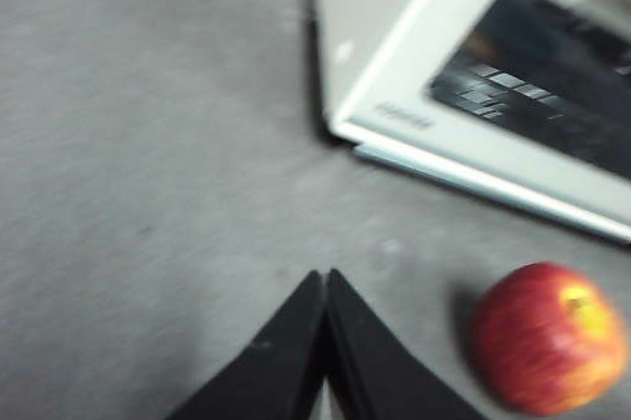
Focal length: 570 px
Am I right that the apple is wider than 2.5in?
Answer:
Yep.
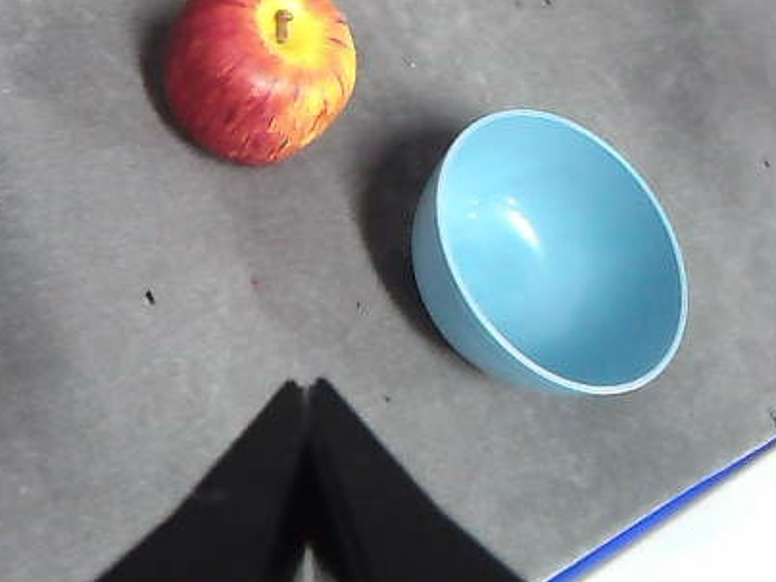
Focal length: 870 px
Am I right that the bowl is wider than 3in?
Answer:
Yep.
